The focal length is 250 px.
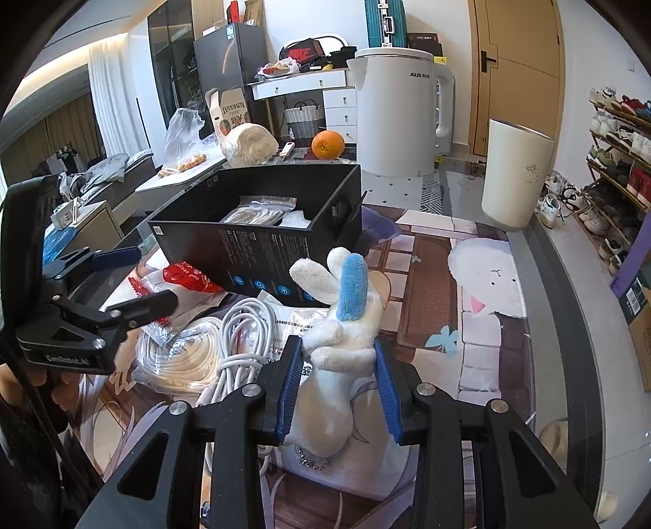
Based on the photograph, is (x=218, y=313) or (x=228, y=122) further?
(x=228, y=122)

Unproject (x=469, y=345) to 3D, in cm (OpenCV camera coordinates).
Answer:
(9.3, 4.5, 15.5)

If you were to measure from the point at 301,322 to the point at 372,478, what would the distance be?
4.28 inches

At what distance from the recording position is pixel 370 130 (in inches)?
13.75

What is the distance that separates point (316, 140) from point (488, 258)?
0.374 meters

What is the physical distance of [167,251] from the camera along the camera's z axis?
0.202 m

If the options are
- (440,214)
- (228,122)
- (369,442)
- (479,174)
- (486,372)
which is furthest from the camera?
(228,122)

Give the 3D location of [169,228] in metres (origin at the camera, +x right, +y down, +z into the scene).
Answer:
(-0.144, -0.045, 0.176)

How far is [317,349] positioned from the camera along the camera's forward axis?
10.4 centimetres

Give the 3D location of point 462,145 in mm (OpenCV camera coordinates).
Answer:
(1164, -1269, 1859)

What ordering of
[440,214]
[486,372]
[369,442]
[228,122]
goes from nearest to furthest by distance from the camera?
[369,442], [486,372], [440,214], [228,122]

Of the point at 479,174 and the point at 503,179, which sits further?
the point at 479,174

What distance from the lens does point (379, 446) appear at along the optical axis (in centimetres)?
11.6

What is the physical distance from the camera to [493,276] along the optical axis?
7.89 inches

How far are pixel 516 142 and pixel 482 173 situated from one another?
26.0 cm

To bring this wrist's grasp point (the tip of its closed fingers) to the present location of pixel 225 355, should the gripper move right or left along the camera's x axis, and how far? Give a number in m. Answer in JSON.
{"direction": "left", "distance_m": 0.069}

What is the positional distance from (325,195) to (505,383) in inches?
9.05

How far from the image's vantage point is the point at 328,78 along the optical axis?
1.417 metres

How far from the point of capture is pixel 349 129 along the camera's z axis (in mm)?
1713

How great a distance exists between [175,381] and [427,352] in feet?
0.568

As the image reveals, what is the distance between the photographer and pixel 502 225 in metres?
0.250

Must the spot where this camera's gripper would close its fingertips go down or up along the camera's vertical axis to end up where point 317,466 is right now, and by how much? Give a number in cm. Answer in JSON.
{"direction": "down", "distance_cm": 6.5}

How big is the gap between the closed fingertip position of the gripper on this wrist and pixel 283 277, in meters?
0.069

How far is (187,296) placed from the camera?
172 millimetres

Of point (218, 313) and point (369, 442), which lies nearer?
point (369, 442)

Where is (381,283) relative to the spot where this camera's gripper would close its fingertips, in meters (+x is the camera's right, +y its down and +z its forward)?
(0.035, -0.035, 0.076)

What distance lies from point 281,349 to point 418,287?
4.64 inches
